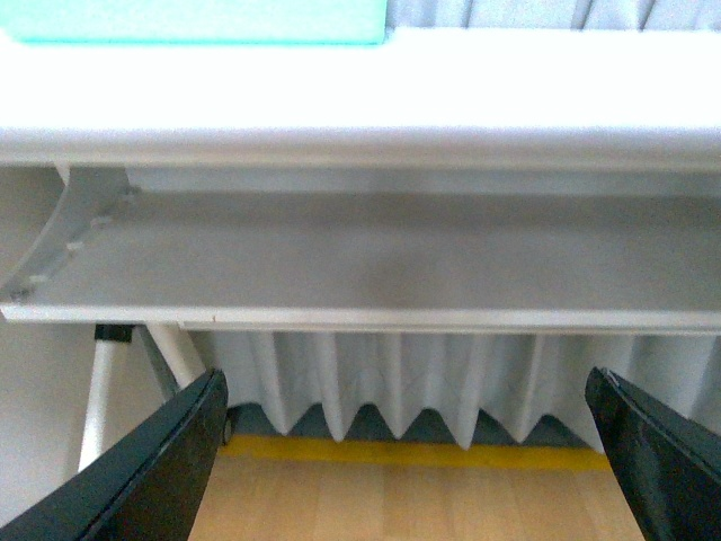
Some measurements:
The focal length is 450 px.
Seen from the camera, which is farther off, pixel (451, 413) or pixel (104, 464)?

pixel (451, 413)

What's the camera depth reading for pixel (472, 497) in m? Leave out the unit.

0.801

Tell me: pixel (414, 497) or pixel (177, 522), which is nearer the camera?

pixel (177, 522)

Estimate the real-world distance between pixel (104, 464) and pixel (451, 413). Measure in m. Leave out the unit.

0.842

